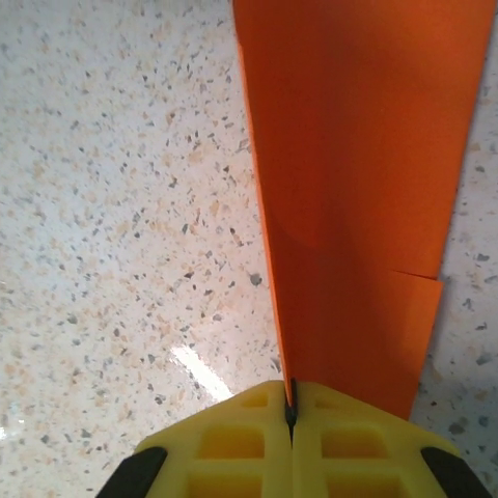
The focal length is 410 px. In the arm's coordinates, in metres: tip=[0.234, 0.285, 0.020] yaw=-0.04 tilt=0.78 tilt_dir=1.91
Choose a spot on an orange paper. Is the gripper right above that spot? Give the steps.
Orange paper: at (362, 87)
Spot straight below the gripper: (310, 398)
Error right in the picture ≈ 0.020 m
Error up in the picture ≈ 0.083 m
Picture right, in the arm's axes = (cos(yaw), sin(yaw)) = (cos(-0.04), sin(-0.04)) = (0.999, -0.040)
Picture up, in the arm's axes = (-sin(yaw), cos(yaw)) = (0.040, 0.999)
Move = error right * picture right + error up * picture up = 0.020 * (0.999, -0.040) + 0.083 * (0.040, 0.999) = (0.023, 0.082) m
Goal = tip + move = (0.234, 0.285) + (0.023, 0.082) = (0.257, 0.367) m
Distance to move = sqrt(0.023^2 + 0.082^2) = 0.085 m
Lined up (within 0.02 m)? 0.085 >= 0.02, so no
